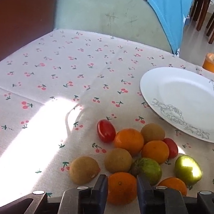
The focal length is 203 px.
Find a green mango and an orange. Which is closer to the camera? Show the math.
Green mango: at (188, 170), depth ~ 21.3 cm
Orange: at (122, 187), depth ~ 18.1 cm
Depths: 18.1 < 21.3
Closer: orange
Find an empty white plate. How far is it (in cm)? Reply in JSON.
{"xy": [194, 103], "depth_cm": 34.5}
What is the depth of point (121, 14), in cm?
42.4
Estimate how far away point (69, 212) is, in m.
0.08
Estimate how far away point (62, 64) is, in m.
0.34
